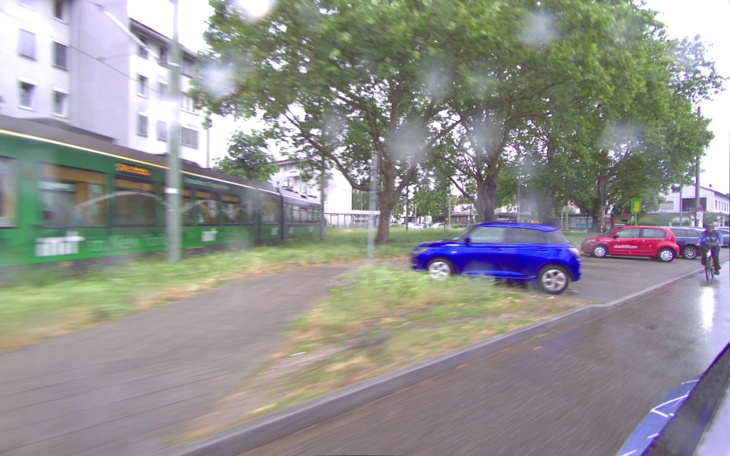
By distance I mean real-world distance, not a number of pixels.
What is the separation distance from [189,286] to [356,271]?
3148 mm

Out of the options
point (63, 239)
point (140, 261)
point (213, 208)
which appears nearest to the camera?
point (63, 239)

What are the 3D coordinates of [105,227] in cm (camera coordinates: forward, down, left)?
(888, 8, 599)

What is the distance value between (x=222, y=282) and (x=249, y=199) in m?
9.65

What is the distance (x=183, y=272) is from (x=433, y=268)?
543 centimetres

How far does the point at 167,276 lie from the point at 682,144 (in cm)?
3254

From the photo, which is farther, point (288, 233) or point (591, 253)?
point (288, 233)

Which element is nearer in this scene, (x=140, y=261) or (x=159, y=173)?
(x=140, y=261)

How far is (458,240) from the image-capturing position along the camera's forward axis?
8.85 meters

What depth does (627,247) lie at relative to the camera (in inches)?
649

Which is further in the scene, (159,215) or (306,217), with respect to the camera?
(306,217)

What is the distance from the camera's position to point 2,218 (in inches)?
267

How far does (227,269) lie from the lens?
29.1 ft

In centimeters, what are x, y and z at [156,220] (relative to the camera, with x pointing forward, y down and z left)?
(1068, -9, 576)

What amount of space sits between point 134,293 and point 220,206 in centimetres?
860

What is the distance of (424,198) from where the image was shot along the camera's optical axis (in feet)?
125

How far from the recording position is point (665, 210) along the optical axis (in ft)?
221

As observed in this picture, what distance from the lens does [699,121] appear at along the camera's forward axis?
83.7 feet

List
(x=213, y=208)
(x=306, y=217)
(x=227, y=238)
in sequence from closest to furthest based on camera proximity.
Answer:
(x=213, y=208) < (x=227, y=238) < (x=306, y=217)

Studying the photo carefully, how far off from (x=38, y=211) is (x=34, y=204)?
0.44 ft

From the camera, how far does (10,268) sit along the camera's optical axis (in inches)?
269

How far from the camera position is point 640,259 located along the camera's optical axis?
15970 mm

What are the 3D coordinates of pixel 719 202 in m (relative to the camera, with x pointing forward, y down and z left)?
(64.20, -3.51, -61.08)
